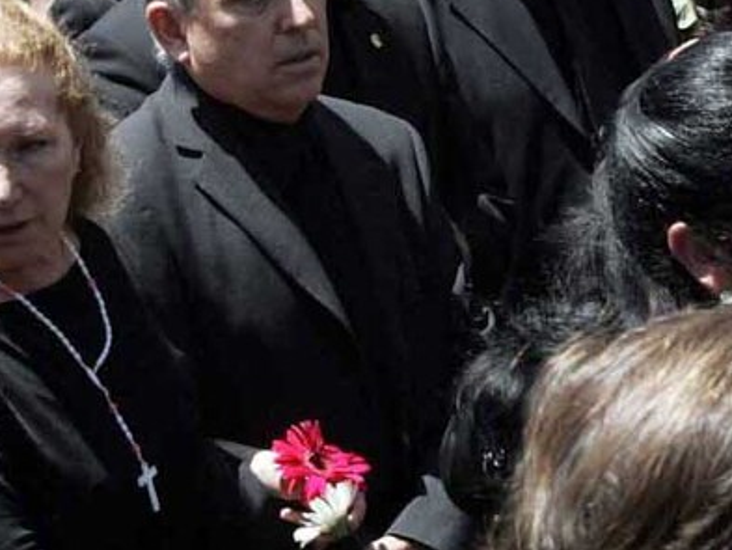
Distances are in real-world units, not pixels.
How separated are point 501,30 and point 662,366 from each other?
3.04 meters

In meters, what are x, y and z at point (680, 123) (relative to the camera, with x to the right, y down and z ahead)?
(0.44, -0.21, 3.61)

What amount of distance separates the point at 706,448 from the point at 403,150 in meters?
2.37

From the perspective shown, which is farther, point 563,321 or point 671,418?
point 563,321

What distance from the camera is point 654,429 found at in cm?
231

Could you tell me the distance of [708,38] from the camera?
3.80 m

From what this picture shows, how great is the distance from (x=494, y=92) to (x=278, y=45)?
2.91ft

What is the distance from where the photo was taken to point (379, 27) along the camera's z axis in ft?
17.4

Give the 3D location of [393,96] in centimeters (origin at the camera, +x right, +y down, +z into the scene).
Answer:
(6, -37, 521)

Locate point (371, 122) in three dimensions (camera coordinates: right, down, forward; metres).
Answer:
(0.01, -0.28, 4.65)

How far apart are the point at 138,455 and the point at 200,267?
55cm

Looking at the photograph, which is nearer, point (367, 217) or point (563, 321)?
point (563, 321)

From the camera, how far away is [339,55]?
17.2ft

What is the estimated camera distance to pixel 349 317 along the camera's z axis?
4388 millimetres

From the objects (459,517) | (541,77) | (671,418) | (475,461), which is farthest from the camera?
(541,77)

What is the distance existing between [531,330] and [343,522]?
572 mm

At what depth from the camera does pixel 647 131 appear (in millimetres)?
3641

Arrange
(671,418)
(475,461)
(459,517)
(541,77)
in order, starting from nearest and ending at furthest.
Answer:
(671,418) < (475,461) < (459,517) < (541,77)

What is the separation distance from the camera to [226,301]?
14.2ft

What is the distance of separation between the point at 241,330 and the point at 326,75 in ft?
3.27

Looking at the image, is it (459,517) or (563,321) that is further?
(459,517)

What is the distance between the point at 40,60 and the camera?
401 cm

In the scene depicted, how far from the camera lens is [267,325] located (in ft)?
14.2
